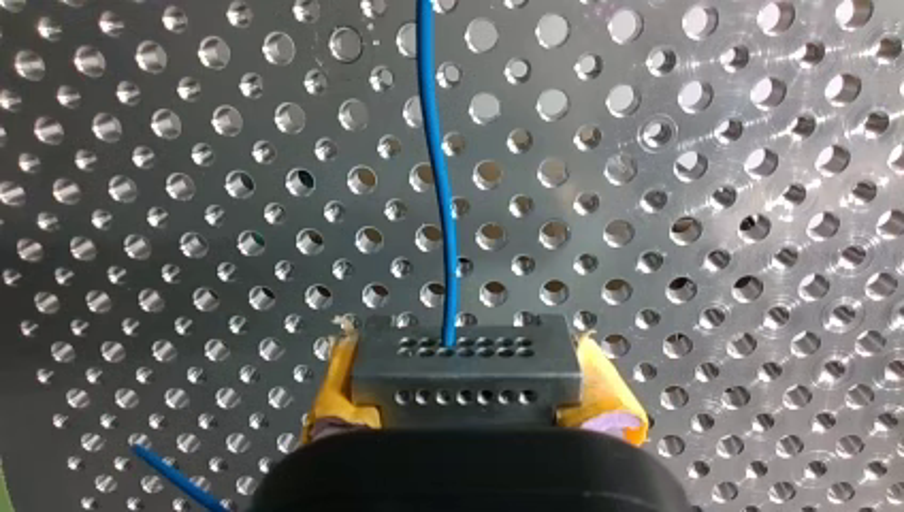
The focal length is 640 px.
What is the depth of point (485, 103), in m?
0.192
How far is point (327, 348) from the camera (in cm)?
22.9
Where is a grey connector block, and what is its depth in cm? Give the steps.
Pixel: (497, 380)
Edges: (352, 371), (578, 371)
Size in pixels = 578 - 352 = 226 px
Physical size ≈ 4.4 cm
Distance from the camera = focal length · physical size / size in pixels = 640 · 4.4 / 226 = 12.5 cm
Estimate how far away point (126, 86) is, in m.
0.200
